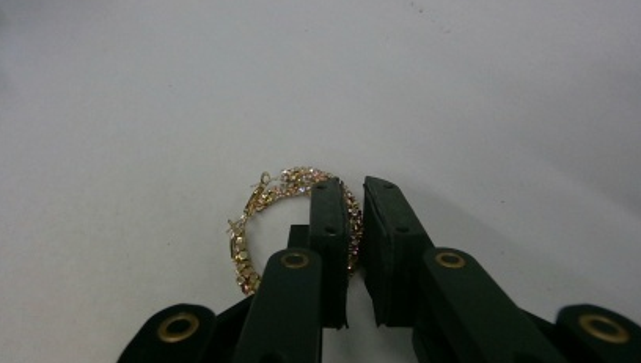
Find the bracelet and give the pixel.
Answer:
[258,203]

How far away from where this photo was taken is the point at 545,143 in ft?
0.380

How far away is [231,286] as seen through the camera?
4.31 inches

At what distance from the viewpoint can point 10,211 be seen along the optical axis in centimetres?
14.2

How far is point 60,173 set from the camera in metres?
0.147

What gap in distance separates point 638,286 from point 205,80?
0.567 ft

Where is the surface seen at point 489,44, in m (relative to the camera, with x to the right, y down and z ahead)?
(0.070, -0.057, 0.140)

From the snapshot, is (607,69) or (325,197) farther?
(607,69)

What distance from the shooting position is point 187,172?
13.6cm

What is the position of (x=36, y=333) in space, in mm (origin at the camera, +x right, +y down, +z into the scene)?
(-96, 52, 115)

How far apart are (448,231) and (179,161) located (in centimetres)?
10.5

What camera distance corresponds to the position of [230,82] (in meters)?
0.155

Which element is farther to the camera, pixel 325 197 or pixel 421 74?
pixel 421 74

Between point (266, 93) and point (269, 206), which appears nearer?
point (269, 206)

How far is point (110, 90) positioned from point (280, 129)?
0.095 metres

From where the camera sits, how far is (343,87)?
14.3 cm

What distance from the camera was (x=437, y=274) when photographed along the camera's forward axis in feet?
0.210

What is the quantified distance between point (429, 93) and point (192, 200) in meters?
0.101
